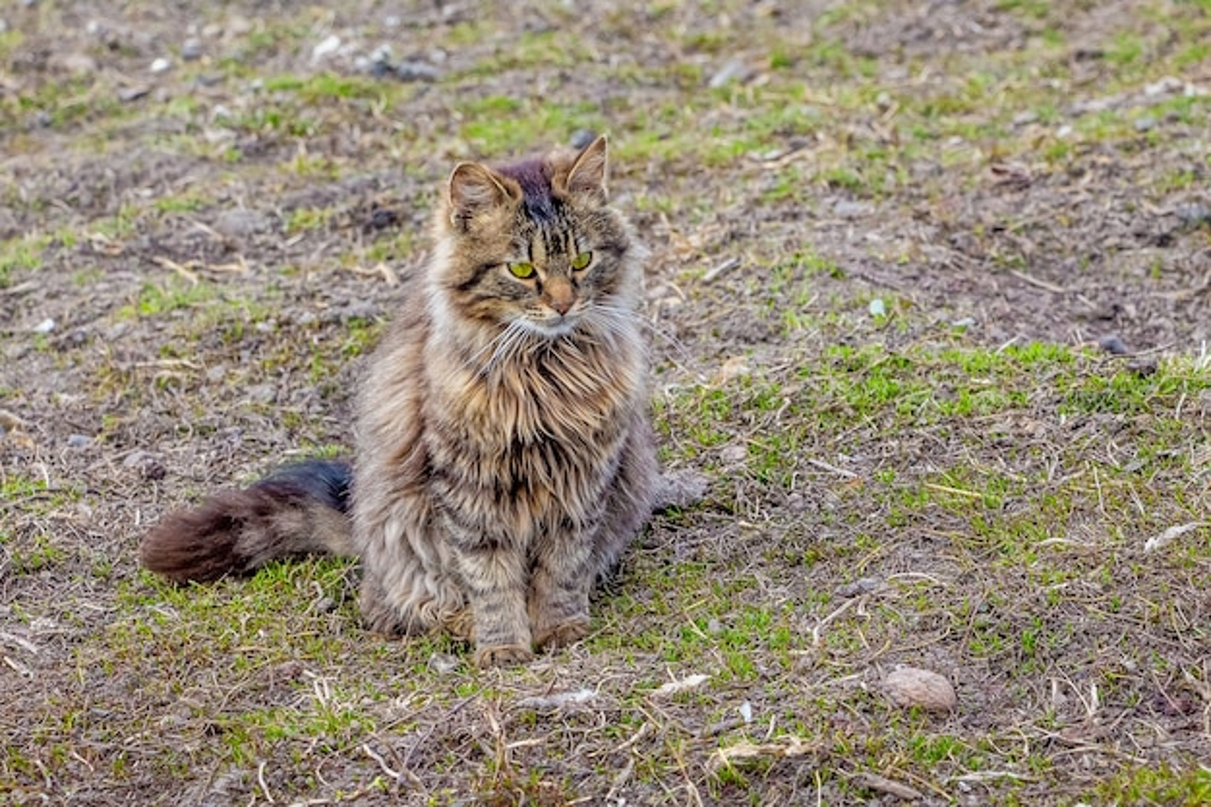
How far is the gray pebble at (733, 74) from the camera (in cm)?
921.9
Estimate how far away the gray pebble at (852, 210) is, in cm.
731.8
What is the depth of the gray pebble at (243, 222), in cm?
772.3
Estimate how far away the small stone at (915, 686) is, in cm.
424.6
